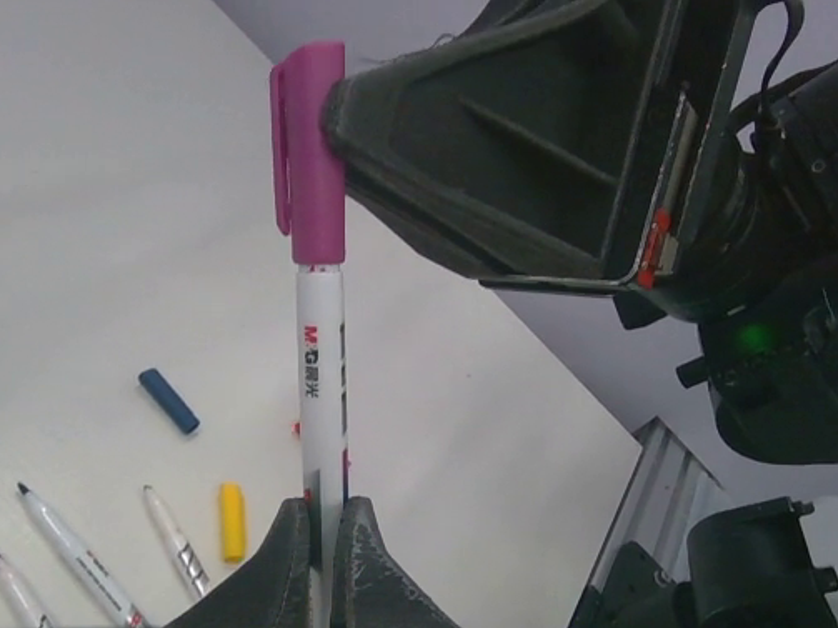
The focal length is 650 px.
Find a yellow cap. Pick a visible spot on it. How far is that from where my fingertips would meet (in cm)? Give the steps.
Where the fingertips would meet: at (330, 513), depth ≈ 14.8 cm
Yellow cap: at (230, 497), depth ≈ 34.5 cm
Forward = object depth − fingertip depth = 34.5 − 14.8 = 19.7 cm
Right of the fingertips ≈ -6.4 cm
Down from the fingertips ≈ 2.5 cm
Distance = √(forward² + right² + down²) = √(19.7² + (-6.4)² + 2.5²) = 20.9 cm
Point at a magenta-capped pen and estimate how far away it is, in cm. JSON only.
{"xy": [309, 174], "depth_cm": 12.6}
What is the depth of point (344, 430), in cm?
13.8
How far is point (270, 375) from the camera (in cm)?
42.2
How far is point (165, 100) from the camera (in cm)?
53.0
